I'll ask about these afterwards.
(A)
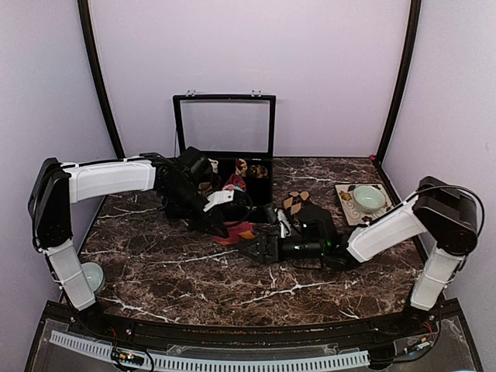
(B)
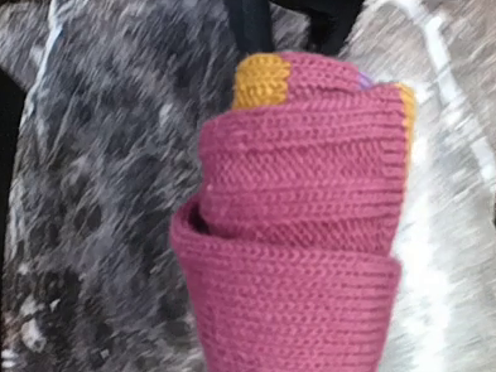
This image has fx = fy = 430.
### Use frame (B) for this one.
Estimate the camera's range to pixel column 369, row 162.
The camera is 2.6 in from pixel column 369, row 162.

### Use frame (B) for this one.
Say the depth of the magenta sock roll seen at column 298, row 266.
The camera is 2.4 in from the magenta sock roll seen at column 298, row 266.

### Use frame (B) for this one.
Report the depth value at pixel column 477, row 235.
About 8.4 in.

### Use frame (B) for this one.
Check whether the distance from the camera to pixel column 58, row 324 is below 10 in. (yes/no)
yes

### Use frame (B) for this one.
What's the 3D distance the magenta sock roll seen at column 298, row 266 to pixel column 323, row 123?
Somewhere around 0.9 in.

